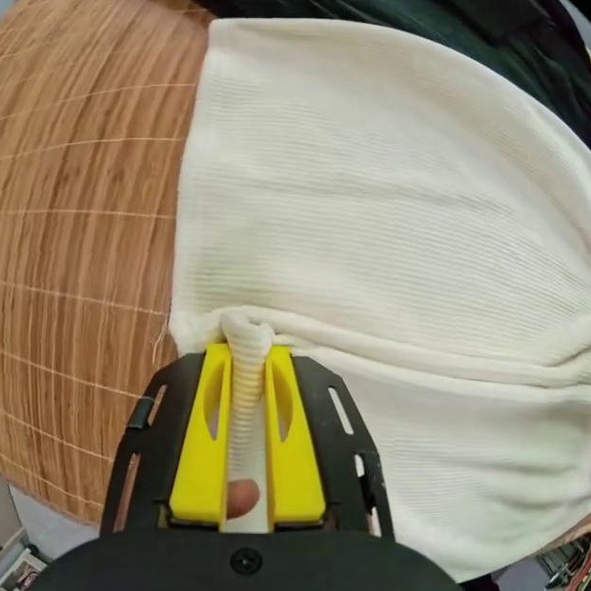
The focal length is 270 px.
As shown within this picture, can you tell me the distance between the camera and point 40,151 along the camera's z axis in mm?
149

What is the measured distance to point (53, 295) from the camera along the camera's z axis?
151 millimetres

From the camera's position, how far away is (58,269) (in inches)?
6.00

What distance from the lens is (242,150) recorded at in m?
0.170

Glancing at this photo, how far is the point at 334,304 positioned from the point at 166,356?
0.380ft

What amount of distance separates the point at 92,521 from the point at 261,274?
28.9 cm

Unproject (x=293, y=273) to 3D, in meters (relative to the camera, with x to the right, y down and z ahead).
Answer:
(-0.001, -0.014, 0.168)

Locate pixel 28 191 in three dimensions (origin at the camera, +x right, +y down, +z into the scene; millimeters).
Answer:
(-216, -106, 148)

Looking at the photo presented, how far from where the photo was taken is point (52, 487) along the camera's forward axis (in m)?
0.142

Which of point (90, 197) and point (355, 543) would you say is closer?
point (355, 543)

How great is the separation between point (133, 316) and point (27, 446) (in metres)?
0.192

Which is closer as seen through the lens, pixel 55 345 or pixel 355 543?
pixel 355 543

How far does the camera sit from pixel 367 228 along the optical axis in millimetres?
177

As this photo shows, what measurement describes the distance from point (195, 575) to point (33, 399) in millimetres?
239

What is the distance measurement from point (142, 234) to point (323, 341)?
13.9cm

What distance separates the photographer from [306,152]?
17.4cm

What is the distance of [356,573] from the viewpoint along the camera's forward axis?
0.116ft

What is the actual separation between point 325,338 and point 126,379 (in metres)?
0.142

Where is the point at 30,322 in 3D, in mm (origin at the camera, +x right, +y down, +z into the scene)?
(-212, 10, 147)

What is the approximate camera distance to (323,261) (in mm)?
172

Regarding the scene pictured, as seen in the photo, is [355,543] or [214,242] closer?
[355,543]
